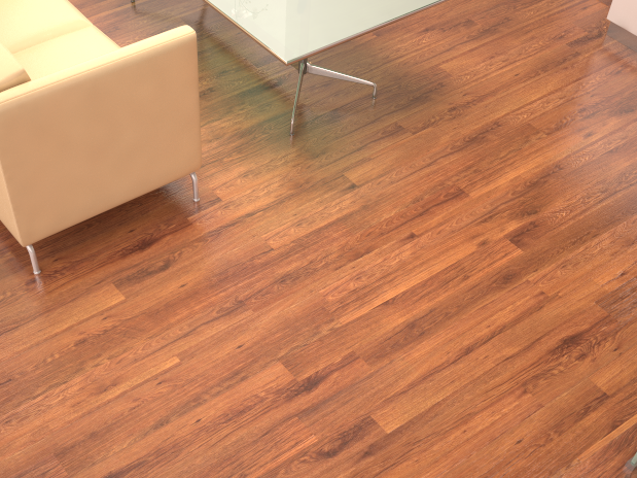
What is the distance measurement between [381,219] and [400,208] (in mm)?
121

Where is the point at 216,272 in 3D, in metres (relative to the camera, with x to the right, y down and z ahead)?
(-0.42, 0.14, 3.76)

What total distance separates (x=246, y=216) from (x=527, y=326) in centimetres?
129

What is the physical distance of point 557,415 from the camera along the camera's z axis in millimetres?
3325

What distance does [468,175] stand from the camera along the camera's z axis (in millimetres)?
4319

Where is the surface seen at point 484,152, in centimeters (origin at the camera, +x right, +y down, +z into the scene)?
(78, -39, 445)

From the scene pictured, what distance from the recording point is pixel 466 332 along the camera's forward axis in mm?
3602

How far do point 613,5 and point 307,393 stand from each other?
9.87ft

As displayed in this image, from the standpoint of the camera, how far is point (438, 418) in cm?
328

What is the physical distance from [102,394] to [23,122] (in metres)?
1.00

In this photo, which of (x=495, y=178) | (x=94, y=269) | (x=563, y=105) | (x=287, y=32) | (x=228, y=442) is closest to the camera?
(x=228, y=442)

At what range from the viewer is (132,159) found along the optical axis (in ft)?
12.1

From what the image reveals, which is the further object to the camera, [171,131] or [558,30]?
[558,30]

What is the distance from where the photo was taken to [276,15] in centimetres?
413

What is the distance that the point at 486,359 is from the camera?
351 centimetres

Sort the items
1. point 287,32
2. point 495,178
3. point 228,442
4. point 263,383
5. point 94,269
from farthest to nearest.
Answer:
point 495,178
point 287,32
point 94,269
point 263,383
point 228,442

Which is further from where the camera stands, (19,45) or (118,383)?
(19,45)

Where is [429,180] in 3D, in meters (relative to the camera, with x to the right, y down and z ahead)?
(0.51, -0.26, 4.27)

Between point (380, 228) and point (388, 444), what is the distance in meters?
1.14

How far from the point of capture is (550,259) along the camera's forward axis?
3.94 metres

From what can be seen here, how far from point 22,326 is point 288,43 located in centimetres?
161

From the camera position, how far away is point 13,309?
3546 millimetres

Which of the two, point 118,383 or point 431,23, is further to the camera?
point 431,23
